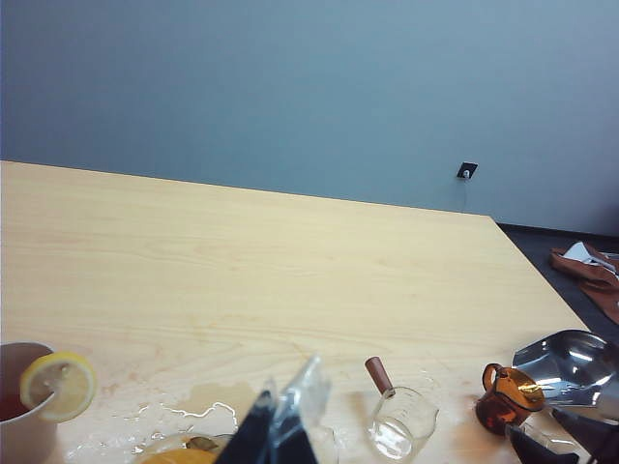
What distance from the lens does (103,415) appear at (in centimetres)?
42.3

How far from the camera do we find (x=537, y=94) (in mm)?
2164

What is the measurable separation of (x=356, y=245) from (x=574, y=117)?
6.831 ft

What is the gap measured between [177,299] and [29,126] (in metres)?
1.541

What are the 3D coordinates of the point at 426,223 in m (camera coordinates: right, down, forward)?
(0.223, -0.019, 0.903)

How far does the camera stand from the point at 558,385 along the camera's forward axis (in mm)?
605

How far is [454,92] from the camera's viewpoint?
204.7 cm

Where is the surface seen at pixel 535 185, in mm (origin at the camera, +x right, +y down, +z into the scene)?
(1246, -275, 2528)

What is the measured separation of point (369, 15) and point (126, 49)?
0.933m

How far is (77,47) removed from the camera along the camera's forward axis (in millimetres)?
1569

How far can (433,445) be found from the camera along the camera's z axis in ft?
1.616

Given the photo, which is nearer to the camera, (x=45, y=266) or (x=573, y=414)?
(x=573, y=414)

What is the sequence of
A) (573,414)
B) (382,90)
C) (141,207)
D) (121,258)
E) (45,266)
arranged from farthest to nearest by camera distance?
(382,90), (141,207), (121,258), (45,266), (573,414)

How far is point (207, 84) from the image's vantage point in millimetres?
1750

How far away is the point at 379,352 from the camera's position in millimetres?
582

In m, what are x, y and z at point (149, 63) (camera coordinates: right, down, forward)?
(-0.631, -0.637, 1.655)

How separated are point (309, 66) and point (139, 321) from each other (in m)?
1.515

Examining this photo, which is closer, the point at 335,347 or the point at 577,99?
the point at 335,347

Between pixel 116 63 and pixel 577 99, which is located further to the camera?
pixel 577 99

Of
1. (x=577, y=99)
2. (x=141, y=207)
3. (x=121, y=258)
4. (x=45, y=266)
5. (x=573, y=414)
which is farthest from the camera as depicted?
(x=577, y=99)

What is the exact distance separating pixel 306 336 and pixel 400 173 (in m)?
1.804

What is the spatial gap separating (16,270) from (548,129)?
2.446m

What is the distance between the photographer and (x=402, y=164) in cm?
223.0
